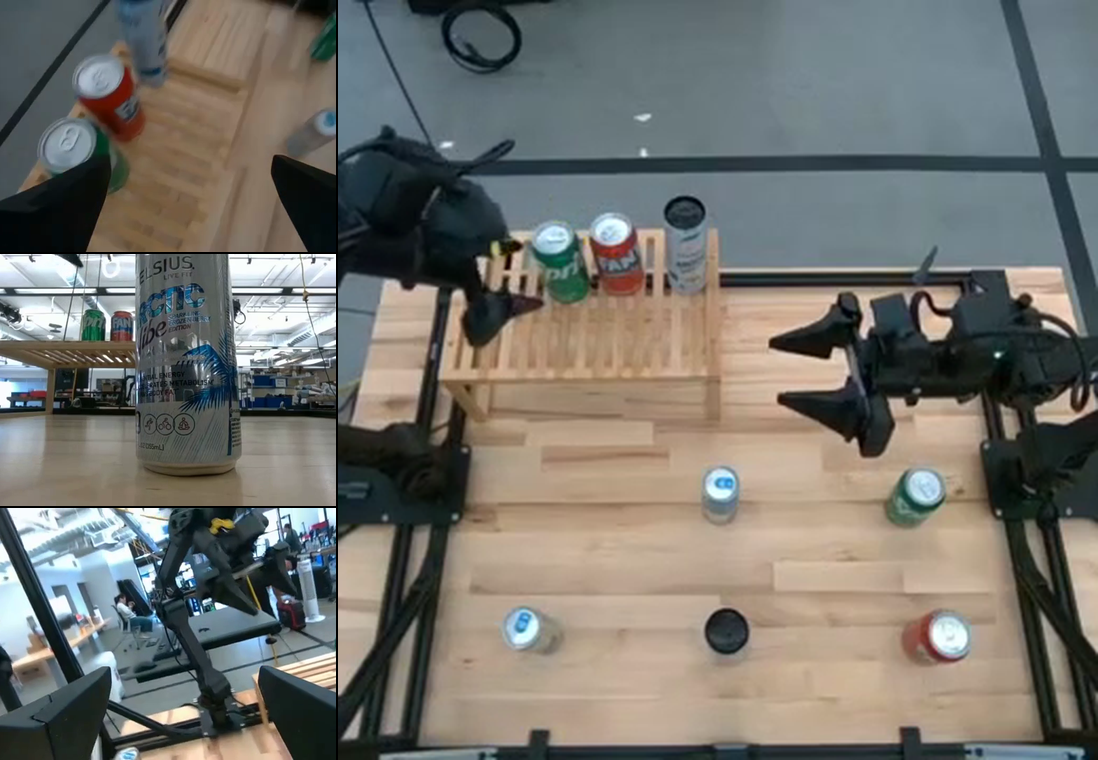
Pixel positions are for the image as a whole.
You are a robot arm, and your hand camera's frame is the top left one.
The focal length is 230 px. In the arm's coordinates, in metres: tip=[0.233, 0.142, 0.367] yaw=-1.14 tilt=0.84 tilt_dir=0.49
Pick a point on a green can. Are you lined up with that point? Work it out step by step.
Green can: at (68, 146)
Where the gripper would land, going straight down: (196, 218)
Gap right in the picture ~ -0.115 m
Gap up in the picture ~ 0.049 m
Picture right, in the arm's axes = (cos(yaw), sin(yaw)) = (cos(-1.14), sin(-1.14)) = (0.418, -0.909)
Picture up, in the arm's axes = (-sin(yaw), cos(yaw)) = (0.909, 0.418)
Move = gap right * picture right + gap up * picture up = -0.115 * (0.418, -0.909) + 0.049 * (0.909, 0.418) = (-0.004, 0.125) m
Goal = tip + move = (0.233, 0.142) + (-0.004, 0.125) = (0.229, 0.267) m
Distance to move = sqrt((-0.004)**2 + 0.125**2) = 0.125 m
Lined up (within 0.02 m)? 0.125 >= 0.02, so no
